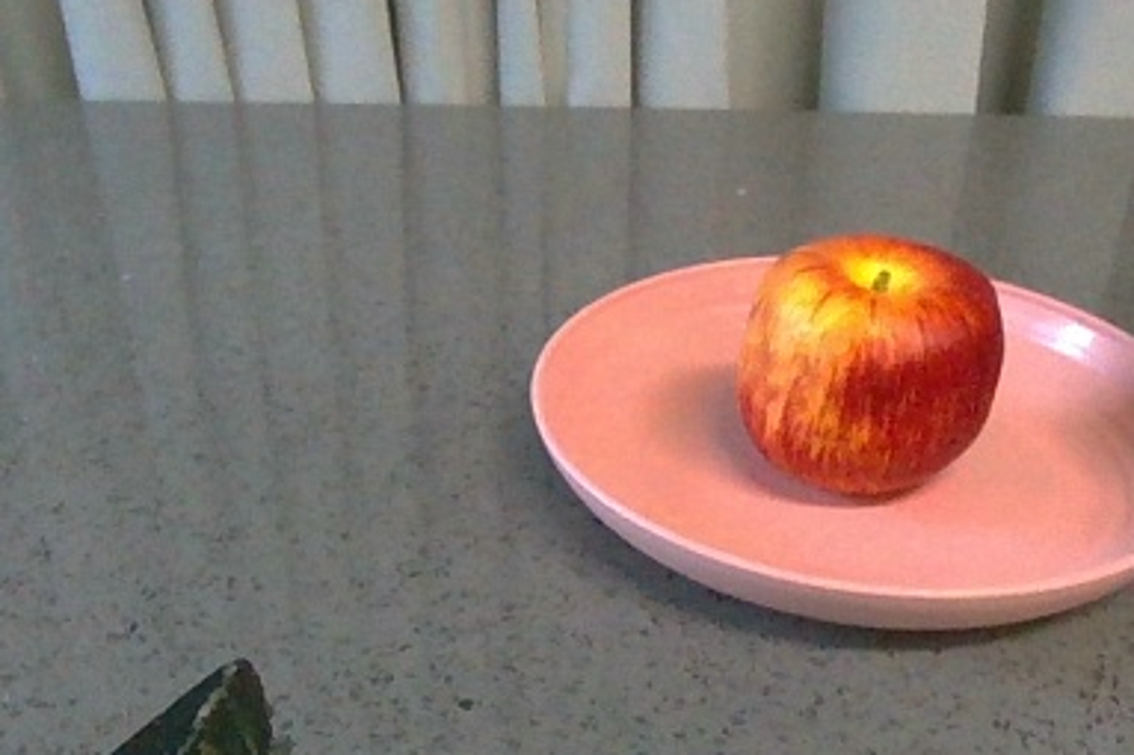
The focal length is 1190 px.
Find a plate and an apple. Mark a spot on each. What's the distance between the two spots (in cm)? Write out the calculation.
Plate: pixel (1055, 534), depth ≈ 31.9 cm
Apple: pixel (869, 362), depth ≈ 29.3 cm
Offset in the image plane ≈ 7.1 cm
Depth offset = 31.9 - 29.3 = 2.6 cm
Straight-line distance = √(offset in the image plane² + depth offset²) = √(7.1² + 2.6²) = 7.6 cm
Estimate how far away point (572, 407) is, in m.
0.339
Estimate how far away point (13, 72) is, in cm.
72.2
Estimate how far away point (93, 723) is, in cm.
25.6
